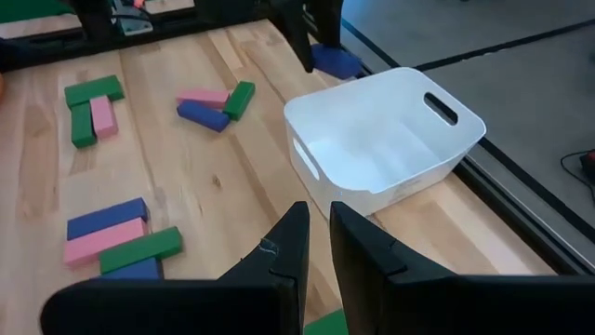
Compared with the surface at (180, 81), is the surface at (254, 136) closer to the camera? (Y/N)
Answer: Y
Give me the depth of the surface at (116, 102). Reply in plain English.
Answer: I'd estimate 45.5 centimeters.
Guess how far the surface at (257, 28) is from the lens. Reply in plain English.
Answer: About 61.3 centimeters.
Range to the surface at (546, 54)? Reply in plain English.
Answer: Around 221.6 centimeters.
How far is the surface at (573, 165) to the surface at (546, 54)? Reply in plain English.
Answer: Straight line: 116.7 centimeters.
